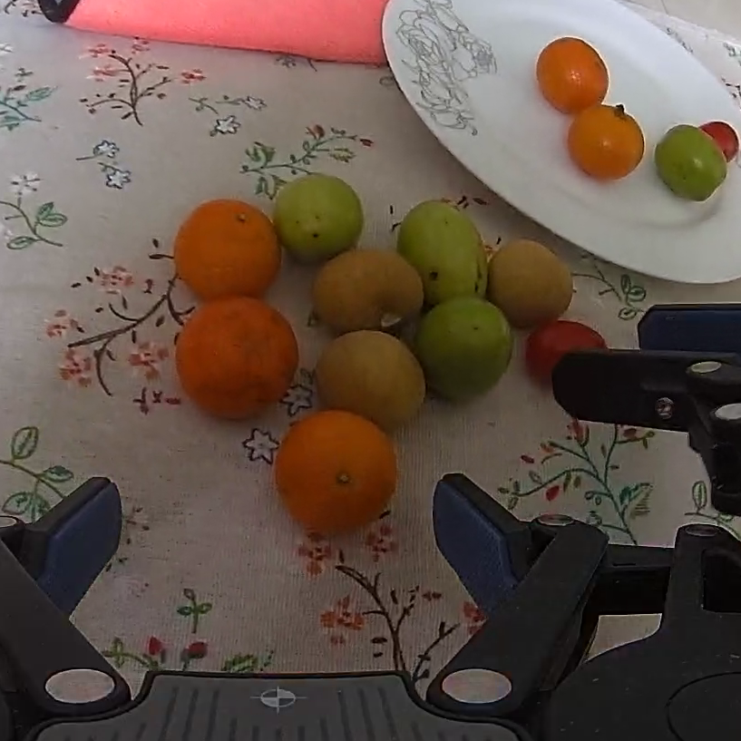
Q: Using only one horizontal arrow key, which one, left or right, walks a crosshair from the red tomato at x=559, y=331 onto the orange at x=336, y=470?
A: left
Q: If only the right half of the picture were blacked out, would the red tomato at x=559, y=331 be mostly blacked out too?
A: yes
